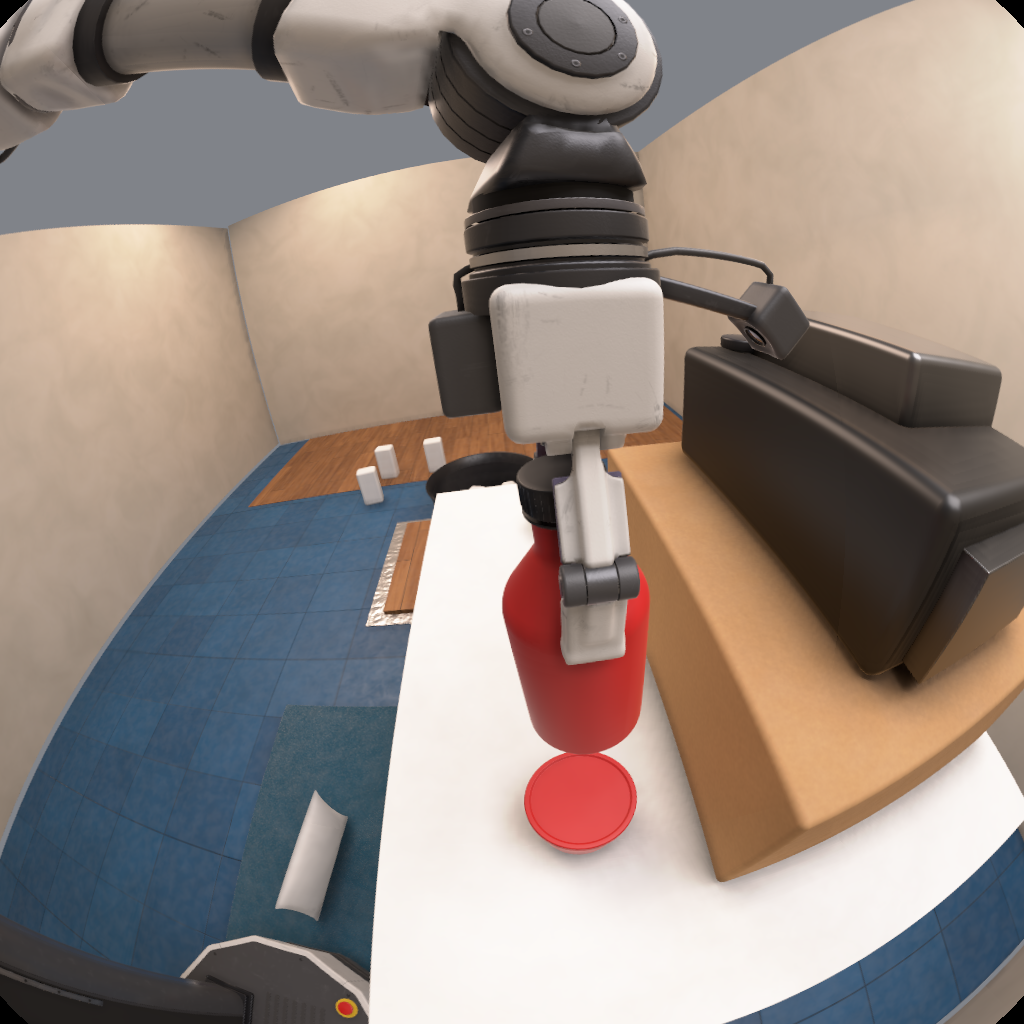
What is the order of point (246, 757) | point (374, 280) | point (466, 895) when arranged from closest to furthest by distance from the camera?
1. point (466, 895)
2. point (246, 757)
3. point (374, 280)

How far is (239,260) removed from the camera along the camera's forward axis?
122.44 inches

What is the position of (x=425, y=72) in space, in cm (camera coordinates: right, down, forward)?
(-2.7, -13.7, 7.9)

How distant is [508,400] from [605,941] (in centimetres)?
49.2

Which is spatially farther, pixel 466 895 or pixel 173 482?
pixel 173 482

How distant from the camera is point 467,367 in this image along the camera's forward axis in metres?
0.134

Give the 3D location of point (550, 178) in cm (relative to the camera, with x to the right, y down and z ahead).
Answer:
(1.1, -9.1, 9.1)

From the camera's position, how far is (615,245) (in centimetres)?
10.4

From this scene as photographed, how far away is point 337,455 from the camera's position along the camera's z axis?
3575 millimetres

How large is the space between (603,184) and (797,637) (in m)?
0.383

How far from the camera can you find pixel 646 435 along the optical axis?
3.152 metres

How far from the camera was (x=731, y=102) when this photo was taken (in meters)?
1.394

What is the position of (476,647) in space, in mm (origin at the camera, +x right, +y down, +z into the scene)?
(-56, 214, 646)

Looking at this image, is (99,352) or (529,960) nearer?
(529,960)

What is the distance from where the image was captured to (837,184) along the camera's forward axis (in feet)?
3.396

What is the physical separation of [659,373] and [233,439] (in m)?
4.263

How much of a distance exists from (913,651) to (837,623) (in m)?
0.080

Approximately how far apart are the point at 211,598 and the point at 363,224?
11.003ft

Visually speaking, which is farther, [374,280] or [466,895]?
[374,280]

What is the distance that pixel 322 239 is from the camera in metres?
3.140

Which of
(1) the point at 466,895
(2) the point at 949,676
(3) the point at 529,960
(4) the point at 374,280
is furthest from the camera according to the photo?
(4) the point at 374,280

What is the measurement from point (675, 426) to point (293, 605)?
3025 mm

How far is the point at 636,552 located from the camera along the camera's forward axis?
0.593 metres
